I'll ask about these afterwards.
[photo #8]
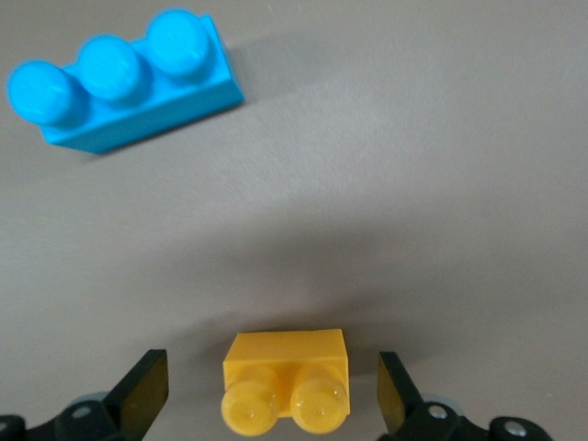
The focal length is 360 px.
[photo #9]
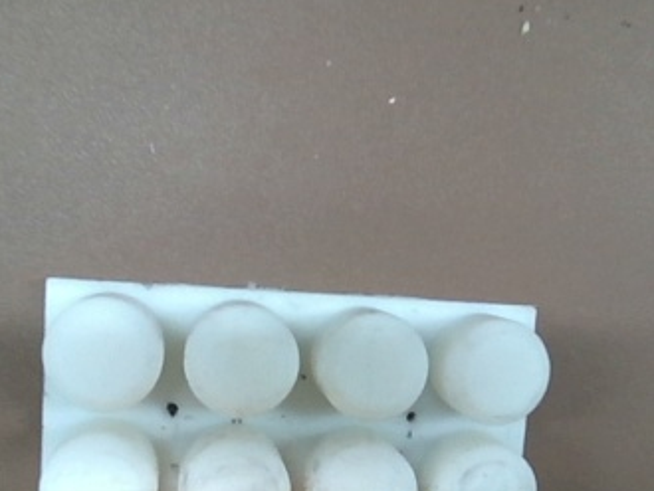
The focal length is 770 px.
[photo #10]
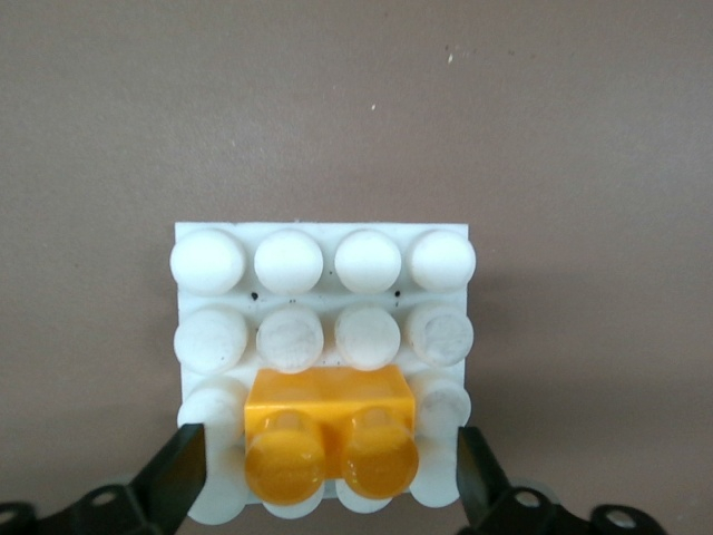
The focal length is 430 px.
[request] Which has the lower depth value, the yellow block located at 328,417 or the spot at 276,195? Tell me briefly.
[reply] That's the yellow block located at 328,417.
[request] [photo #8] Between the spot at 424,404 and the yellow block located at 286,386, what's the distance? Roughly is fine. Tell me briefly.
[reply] I get 3 in.
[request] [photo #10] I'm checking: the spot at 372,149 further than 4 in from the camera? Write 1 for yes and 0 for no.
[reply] 1
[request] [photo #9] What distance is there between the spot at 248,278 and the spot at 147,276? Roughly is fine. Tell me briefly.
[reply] Best guess: 1 in.
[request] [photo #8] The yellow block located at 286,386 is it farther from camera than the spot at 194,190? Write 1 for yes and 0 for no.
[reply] 0
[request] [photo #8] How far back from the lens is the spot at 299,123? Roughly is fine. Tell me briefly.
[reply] Roughly 8 in from the viewpoint.
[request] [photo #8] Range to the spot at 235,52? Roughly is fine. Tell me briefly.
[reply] Estimated at 8 in.
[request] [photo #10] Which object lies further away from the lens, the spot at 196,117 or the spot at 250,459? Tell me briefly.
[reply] I think the spot at 196,117.
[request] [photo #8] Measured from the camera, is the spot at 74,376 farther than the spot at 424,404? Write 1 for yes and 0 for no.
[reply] 1
